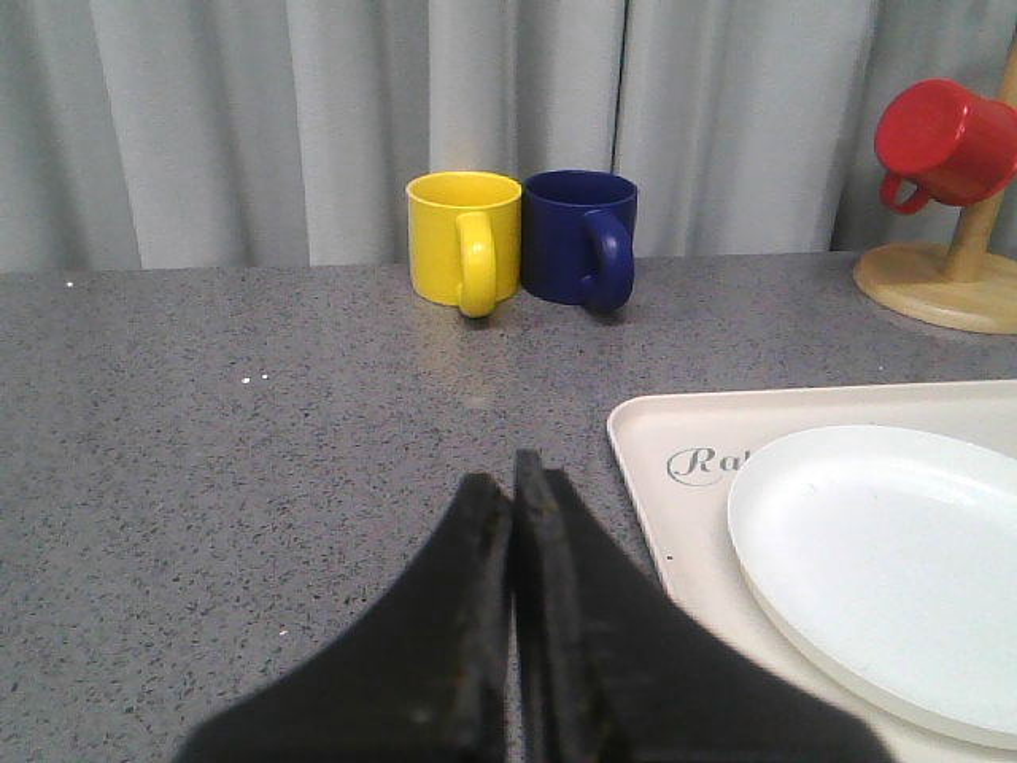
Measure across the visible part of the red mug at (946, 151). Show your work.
Real size ≈ 8.4 cm
Opposite edges: (946, 80), (946, 204)
Apparent size = 204 − 80 = 124 px
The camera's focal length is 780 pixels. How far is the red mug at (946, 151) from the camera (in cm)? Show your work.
Distance = focal length × real size ÷ apparent size = 780 × 8.4 ÷ 124 = 52.8 cm
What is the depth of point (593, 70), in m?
0.602
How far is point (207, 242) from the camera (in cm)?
65.4
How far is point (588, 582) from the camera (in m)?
0.084
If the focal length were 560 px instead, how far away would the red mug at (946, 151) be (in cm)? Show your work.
Distance = focal length × real size ÷ apparent size = 560 × 8.4 ÷ 124 = 37.9 cm
